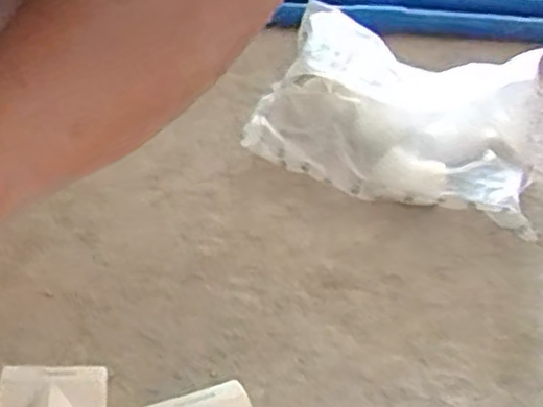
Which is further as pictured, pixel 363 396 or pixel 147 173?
pixel 147 173

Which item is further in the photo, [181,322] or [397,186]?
[397,186]

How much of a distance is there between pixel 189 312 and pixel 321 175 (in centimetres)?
13.5

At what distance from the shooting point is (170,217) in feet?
1.689

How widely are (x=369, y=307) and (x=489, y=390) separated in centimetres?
8.3

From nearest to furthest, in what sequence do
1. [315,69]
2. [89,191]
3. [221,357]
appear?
[221,357], [89,191], [315,69]

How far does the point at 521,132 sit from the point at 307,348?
0.817 feet

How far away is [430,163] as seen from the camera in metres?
0.544

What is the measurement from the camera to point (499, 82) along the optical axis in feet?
2.033

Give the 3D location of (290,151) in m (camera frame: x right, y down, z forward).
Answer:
(0.013, -0.036, 0.542)

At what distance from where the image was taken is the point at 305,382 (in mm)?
443

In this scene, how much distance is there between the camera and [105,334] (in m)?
0.444

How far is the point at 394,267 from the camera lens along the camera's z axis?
0.509 metres

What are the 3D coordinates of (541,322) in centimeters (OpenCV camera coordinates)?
(16.8, 7.5, 50.1)

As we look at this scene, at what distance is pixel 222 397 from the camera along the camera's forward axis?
1.292 ft

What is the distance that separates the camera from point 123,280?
1.556ft

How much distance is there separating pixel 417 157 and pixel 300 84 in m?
0.104

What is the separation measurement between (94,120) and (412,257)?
324 millimetres

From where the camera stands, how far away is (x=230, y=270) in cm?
49.1

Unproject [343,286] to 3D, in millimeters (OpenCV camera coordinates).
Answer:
(45, 52, 495)

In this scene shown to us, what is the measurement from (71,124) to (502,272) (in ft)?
1.211

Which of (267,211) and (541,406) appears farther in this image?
(267,211)

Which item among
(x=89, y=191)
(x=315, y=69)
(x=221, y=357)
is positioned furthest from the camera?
(x=315, y=69)
